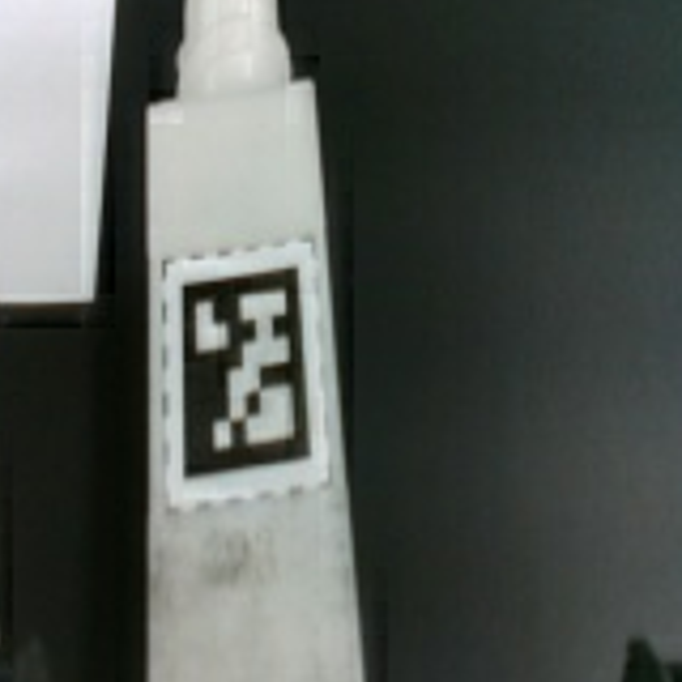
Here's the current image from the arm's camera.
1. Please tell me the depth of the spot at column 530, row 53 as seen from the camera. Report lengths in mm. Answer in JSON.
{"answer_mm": 166}
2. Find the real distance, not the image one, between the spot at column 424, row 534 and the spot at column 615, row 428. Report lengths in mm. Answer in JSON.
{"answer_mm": 42}
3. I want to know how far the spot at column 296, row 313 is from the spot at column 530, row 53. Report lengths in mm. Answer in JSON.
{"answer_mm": 86}
